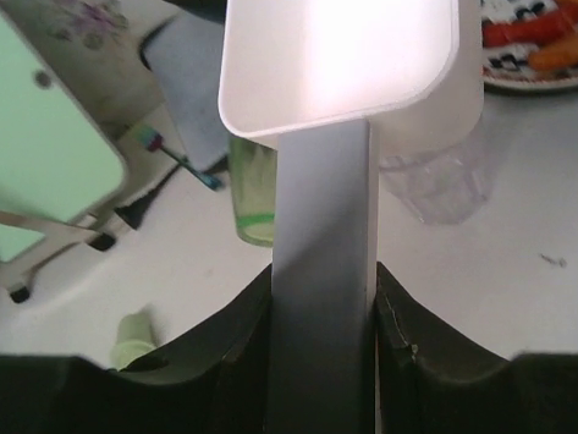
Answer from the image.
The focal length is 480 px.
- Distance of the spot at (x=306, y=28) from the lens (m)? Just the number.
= 0.166
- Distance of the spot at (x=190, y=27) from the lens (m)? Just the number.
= 0.574
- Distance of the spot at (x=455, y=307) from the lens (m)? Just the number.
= 0.300
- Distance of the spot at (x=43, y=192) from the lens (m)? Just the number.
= 0.495
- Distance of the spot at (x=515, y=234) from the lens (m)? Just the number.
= 0.300
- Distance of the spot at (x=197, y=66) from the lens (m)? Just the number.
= 0.522
